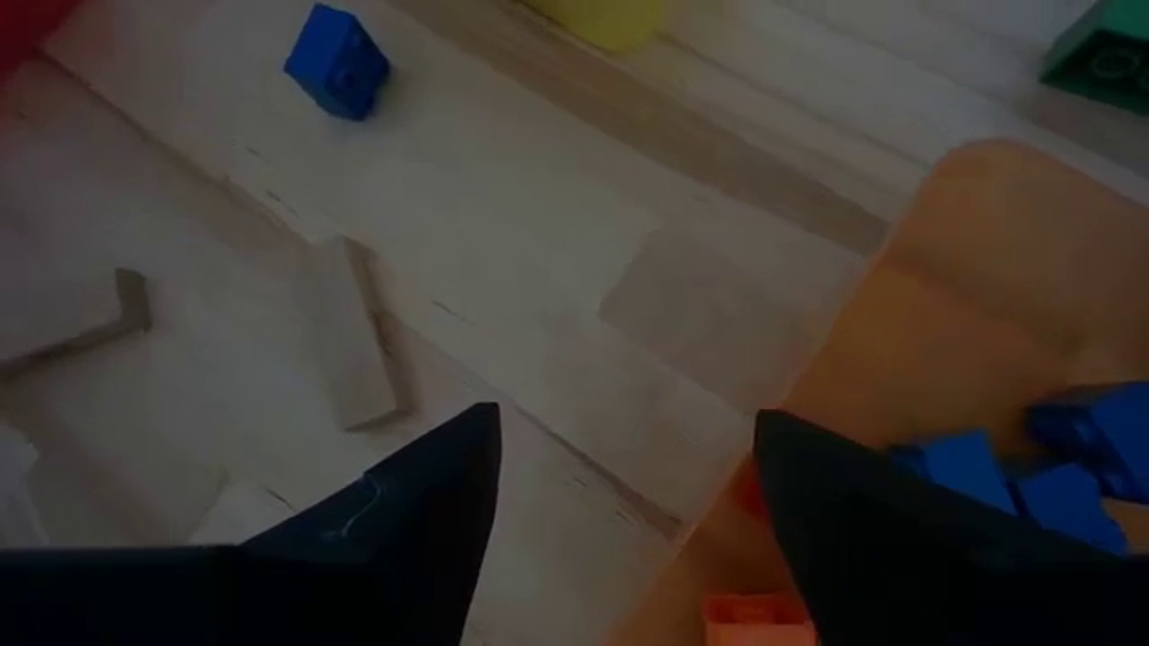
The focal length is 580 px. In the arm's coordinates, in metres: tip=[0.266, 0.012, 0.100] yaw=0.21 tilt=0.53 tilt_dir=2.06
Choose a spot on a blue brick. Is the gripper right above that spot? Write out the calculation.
Blue brick: at (1090, 422)
Spot straight below the gripper: (655, 418)
Offset right in the image ≈ 0.131 m
Offset up in the image ≈ -0.001 m
Image right, in the arm's axes = (cos(yaw), sin(yaw)) = (cos(0.21), sin(0.21)) = (0.978, 0.208)
Image up, in the arm's axes = (-sin(yaw), cos(yaw)) = (-0.208, 0.978)
Move = offset right × image right + offset up × image up = 0.131 × (0.978, 0.208) + (-0.001) × (-0.208, 0.978) = (0.128, 0.026) m
Goal = tip + move = (0.266, 0.012) + (0.128, 0.026) = (0.394, 0.038) m
Distance to move = √(0.128² + 0.026²) = 0.131 m
Lined up (within 0.02 m)? 0.131 ≥ 0.02, so no
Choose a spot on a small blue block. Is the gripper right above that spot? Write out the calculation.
Small blue block: at (336, 65)
Spot straight below the gripper: (655, 418)
Offset right in the image ≈ -0.123 m
Offset up in the image ≈ 0.139 m
Image right, in the arm's axes = (cos(yaw), sin(yaw)) = (cos(0.21), sin(0.21)) = (0.978, 0.208)
Image up, in the arm's axes = (-sin(yaw), cos(yaw)) = (-0.208, 0.978)
Move = offset right × image right + offset up × image up = -0.123 × (0.978, 0.208) + 0.139 × (-0.208, 0.978) = (-0.149, 0.110) m
Goal = tip + move = (0.266, 0.012) + (-0.149, 0.110) = (0.117, 0.122) m
Distance to move = √((-0.149)² + 0.110²) = 0.185 m
Lined up (within 0.02 m)? 0.185 ≥ 0.02, so no
